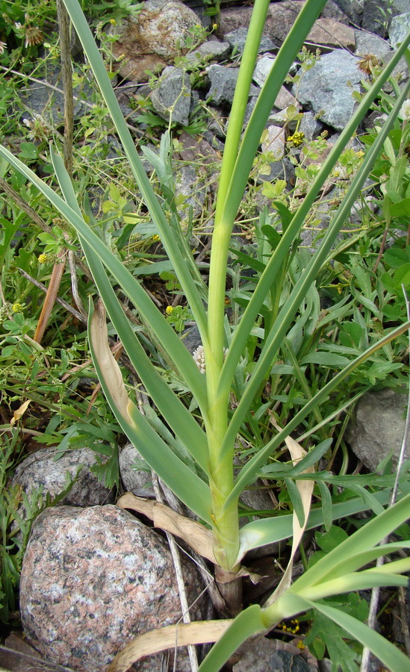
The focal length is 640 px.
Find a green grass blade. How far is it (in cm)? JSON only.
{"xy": [134, 346], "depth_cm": 43.5}
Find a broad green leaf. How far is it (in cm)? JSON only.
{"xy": [284, 523], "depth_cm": 46.7}
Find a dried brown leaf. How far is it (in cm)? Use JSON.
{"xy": [297, 527], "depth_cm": 45.4}
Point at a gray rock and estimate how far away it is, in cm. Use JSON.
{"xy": [57, 473], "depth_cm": 60.8}
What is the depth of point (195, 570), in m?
0.533
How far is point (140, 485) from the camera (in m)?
0.598
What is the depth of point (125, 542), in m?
0.525
